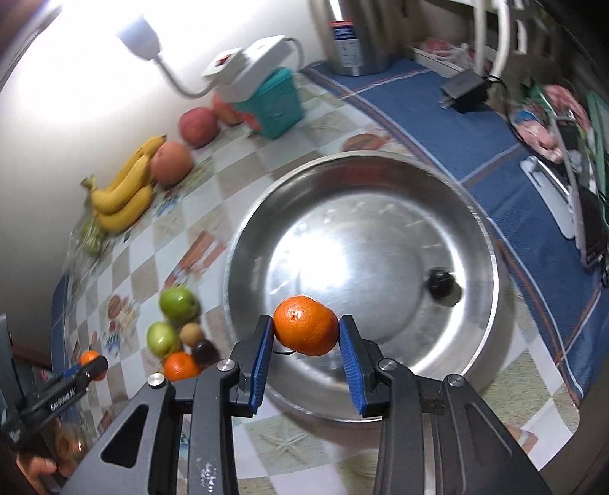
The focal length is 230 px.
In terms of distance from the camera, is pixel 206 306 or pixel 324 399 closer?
pixel 324 399

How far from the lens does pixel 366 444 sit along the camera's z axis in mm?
144

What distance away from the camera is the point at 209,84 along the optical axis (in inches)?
7.25

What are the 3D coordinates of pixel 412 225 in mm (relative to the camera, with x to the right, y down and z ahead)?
(101, -34, 197)

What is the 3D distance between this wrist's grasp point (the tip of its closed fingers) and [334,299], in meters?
0.075

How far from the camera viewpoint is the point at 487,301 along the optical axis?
134 millimetres

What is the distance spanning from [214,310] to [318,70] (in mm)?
472

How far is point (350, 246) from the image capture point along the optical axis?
0.211 m

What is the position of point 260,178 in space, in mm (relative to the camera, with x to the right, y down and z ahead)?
(-54, -104, 273)

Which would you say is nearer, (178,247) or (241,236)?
(241,236)

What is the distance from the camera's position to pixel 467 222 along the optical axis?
0.160 meters

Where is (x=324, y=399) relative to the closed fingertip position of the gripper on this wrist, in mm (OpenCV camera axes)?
(15, 69, 27)

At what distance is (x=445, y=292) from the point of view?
158mm

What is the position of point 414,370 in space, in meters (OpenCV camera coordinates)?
(0.088, 0.086, 0.155)

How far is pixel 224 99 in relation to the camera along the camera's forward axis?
0.738 feet

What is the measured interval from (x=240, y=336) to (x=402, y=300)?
0.138 m

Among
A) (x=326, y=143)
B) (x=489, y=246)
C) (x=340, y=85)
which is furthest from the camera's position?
(x=340, y=85)

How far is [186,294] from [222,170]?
0.612ft

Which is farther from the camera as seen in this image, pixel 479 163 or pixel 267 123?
pixel 267 123

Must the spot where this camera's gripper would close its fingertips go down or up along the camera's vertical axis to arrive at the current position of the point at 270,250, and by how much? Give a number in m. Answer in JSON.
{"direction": "up", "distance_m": 0.048}

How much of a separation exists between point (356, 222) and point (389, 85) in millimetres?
271

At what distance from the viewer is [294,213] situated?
231 mm

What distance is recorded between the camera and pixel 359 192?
0.222 metres

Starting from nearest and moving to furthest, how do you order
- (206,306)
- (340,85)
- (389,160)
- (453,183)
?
(453,183) → (389,160) → (206,306) → (340,85)

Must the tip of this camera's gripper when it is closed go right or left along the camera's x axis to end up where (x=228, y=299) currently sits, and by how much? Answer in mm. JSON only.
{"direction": "left", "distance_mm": 66}

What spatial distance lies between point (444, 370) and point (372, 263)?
4.35 inches

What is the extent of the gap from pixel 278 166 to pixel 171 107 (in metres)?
0.294
